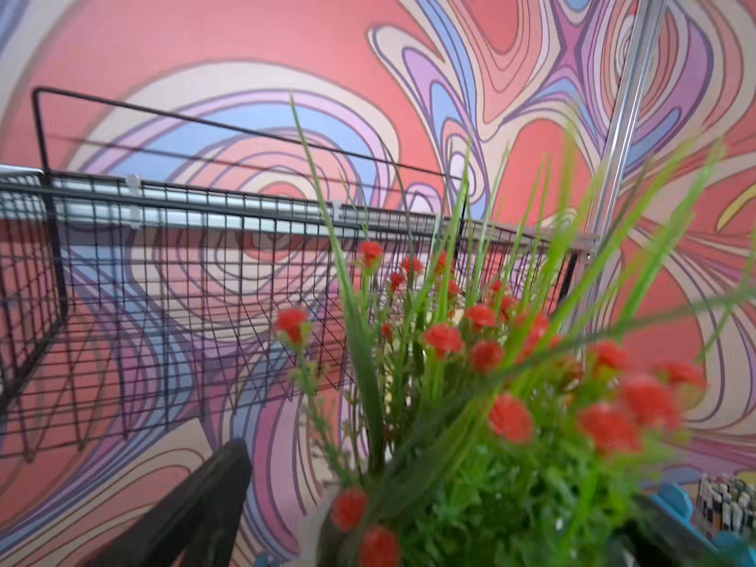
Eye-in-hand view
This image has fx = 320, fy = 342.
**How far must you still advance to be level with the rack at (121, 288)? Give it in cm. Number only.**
17.1

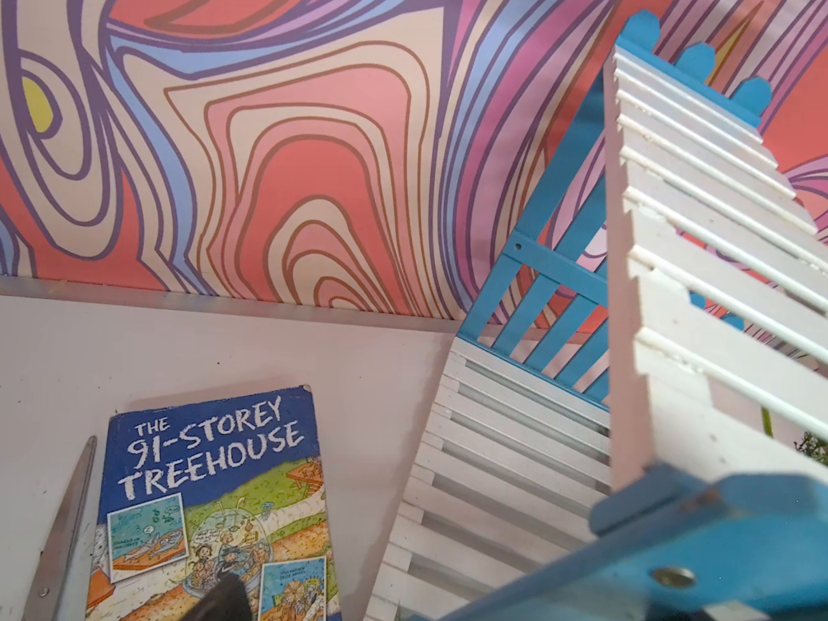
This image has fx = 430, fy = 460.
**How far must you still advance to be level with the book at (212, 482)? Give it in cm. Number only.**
15.3

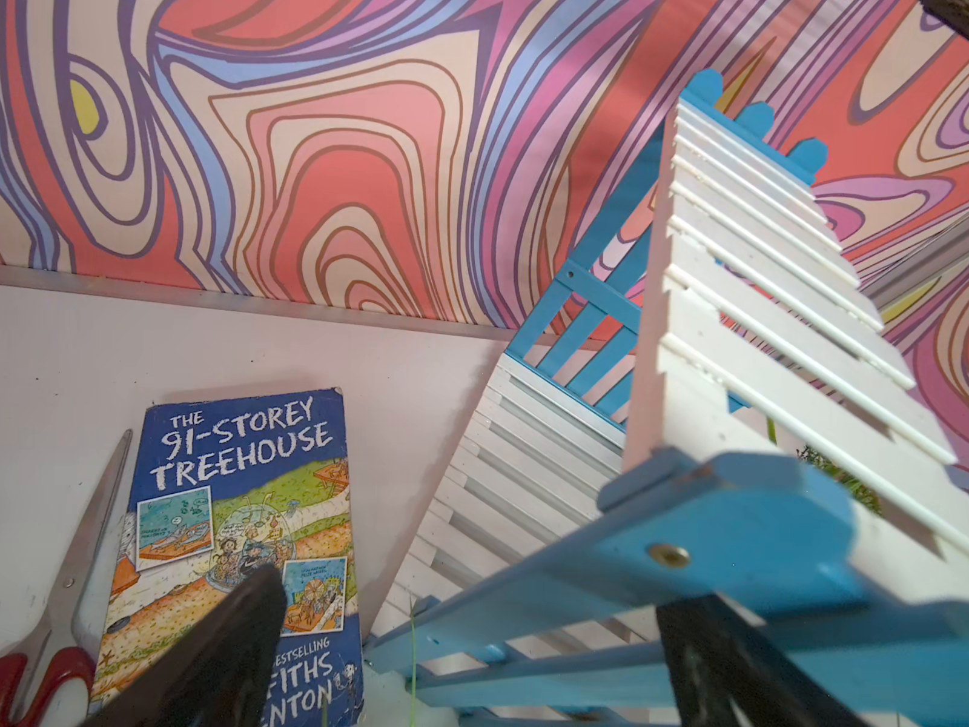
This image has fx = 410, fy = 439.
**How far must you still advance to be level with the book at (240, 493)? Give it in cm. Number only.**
14.0

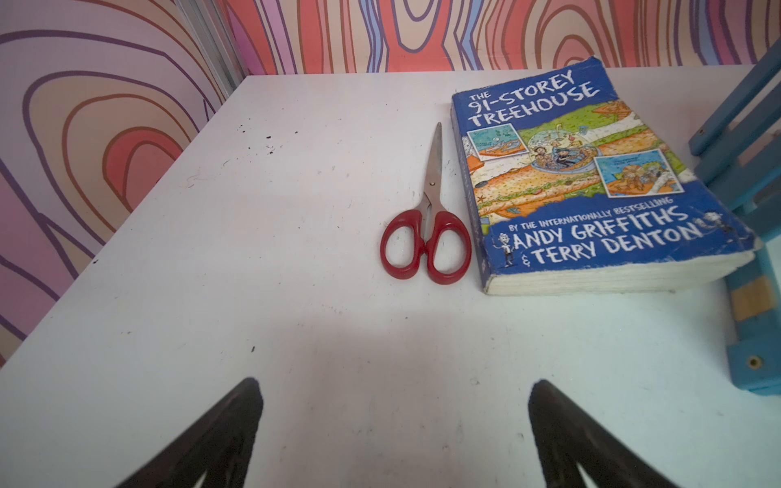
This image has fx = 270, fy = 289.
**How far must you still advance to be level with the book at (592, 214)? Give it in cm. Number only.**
9.5

